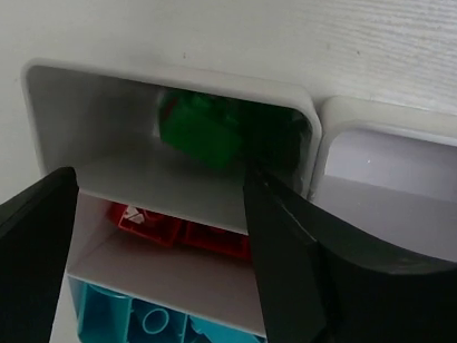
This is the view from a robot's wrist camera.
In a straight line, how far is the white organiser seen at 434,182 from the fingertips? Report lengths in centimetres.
16.3 centimetres
